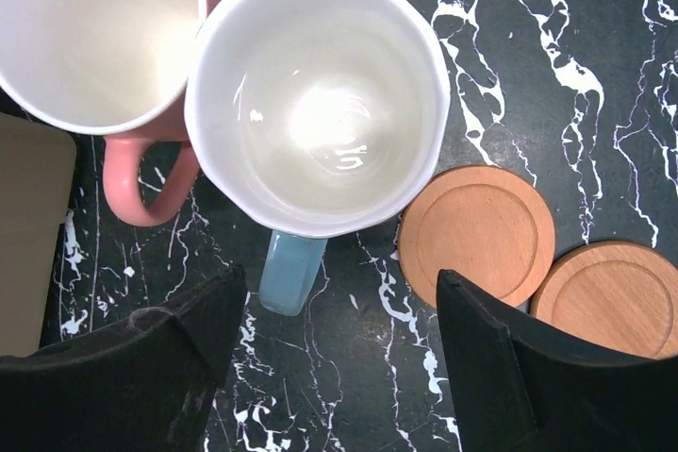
Q1. how far ahead along the gripper direction is the pink cup at (84,58)
Roughly is fine. Write numbers in words.
A1. seven centimetres

Q2. how far forward along the gripper's axis is the orange coaster at (476,229) relative to the finger tips
Roughly is fine. Write numbers in words.
A2. seven centimetres

Q3. My fingers vs the pink cup at (84,58): how far apart, left to right? Roughly is fine. Write numbers in words.
A3. left by ten centimetres

